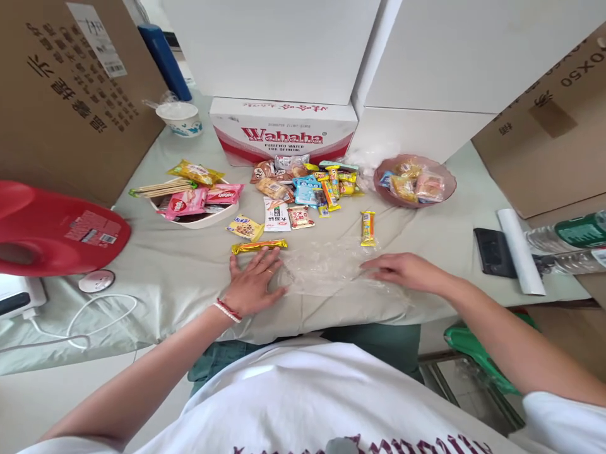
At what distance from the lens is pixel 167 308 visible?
1.306 ft

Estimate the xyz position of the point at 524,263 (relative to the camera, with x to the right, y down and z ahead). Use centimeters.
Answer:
(53.6, 11.8, 45.9)

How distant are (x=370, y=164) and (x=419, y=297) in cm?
44.4

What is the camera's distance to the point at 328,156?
564mm

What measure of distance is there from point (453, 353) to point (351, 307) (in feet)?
2.53

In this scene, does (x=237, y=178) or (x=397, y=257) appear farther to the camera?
(x=237, y=178)

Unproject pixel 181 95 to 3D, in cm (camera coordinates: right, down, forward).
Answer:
(-43.8, -62.7, 74.1)

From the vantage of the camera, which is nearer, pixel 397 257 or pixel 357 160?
pixel 397 257

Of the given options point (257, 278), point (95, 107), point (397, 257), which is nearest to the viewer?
point (397, 257)

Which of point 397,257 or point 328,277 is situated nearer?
point 397,257

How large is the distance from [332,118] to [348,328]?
638mm

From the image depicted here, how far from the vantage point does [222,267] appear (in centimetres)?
44.2

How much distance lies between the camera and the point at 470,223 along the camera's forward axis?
1.827 feet

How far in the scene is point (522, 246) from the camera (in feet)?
1.57

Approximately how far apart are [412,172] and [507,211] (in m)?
0.32

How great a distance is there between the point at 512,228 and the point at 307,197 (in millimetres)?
563

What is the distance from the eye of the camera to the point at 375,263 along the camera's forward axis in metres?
0.36

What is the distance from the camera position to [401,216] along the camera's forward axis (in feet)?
1.77

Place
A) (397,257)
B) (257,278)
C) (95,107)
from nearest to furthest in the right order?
(397,257) < (257,278) < (95,107)

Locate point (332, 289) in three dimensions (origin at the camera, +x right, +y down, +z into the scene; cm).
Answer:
(6.3, 17.7, 42.2)

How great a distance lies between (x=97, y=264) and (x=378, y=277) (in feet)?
1.85

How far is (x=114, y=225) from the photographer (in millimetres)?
421

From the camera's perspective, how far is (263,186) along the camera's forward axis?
1.734ft
